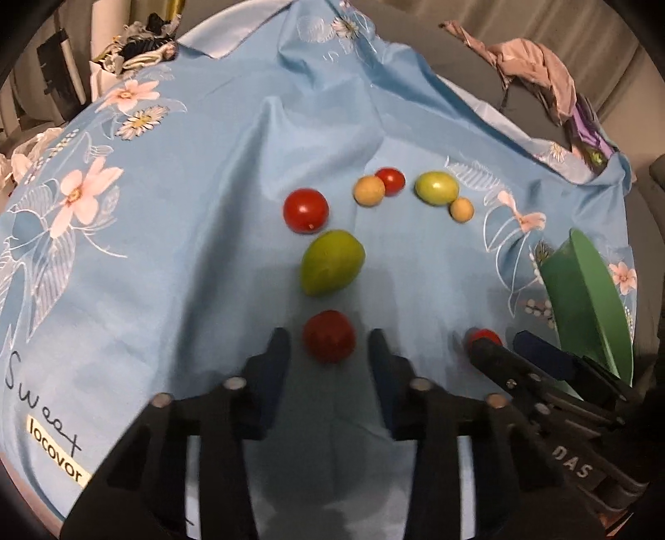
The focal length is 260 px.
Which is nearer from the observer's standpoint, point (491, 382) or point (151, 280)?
point (151, 280)

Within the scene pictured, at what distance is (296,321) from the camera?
0.142m

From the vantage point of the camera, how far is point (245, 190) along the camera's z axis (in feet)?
0.531

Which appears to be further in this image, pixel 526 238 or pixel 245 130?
pixel 526 238

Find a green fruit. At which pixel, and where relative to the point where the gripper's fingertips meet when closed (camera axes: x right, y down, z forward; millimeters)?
(331, 262), offset (-1, -40, 6)

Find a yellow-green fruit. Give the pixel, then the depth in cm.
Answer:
(437, 188), 21.6 cm

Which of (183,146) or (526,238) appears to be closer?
(183,146)

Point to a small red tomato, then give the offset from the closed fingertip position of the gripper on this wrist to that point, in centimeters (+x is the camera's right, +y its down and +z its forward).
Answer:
(392, 180), offset (5.1, -11.4, 7.6)

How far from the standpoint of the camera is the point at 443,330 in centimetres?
16.7

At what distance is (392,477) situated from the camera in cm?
10.3

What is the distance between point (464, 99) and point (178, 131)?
1.694 feet

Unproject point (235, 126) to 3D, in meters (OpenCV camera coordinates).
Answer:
(-0.098, -0.146, 0.213)

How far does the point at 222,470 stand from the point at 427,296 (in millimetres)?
168

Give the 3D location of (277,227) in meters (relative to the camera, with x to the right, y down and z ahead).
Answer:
(-0.038, -0.030, 0.168)

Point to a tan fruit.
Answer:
[368, 190]

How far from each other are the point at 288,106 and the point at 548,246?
407mm

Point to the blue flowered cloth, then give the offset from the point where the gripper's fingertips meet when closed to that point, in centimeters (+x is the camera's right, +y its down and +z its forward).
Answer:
(208, 166), offset (-10.3, -12.1, 4.9)

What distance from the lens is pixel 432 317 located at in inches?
6.69

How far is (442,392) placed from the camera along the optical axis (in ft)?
0.236

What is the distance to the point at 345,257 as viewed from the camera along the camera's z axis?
140 mm

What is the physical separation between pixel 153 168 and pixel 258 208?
10.9 centimetres

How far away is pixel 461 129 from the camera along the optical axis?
40.4cm
